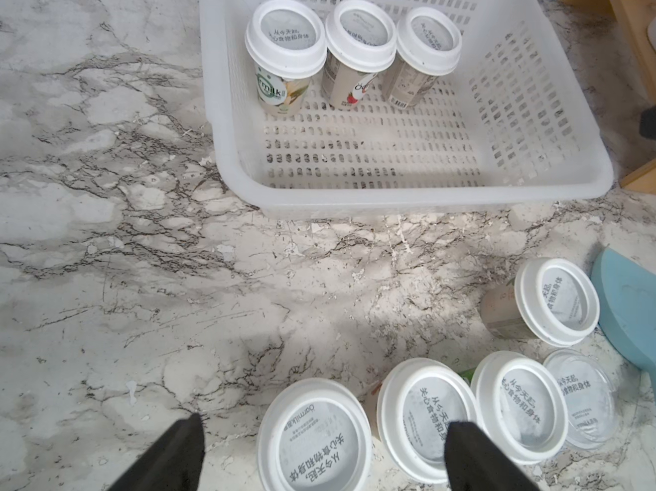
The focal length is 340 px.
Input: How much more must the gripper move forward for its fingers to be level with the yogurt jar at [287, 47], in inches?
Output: Still 10.5 in.
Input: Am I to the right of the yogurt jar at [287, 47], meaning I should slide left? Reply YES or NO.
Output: YES
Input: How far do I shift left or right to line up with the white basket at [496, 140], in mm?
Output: Close to 196 mm to the right.
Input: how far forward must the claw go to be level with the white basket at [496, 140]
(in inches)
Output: Roughly 12.8 in.
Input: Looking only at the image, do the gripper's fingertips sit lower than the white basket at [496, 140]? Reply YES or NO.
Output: YES.
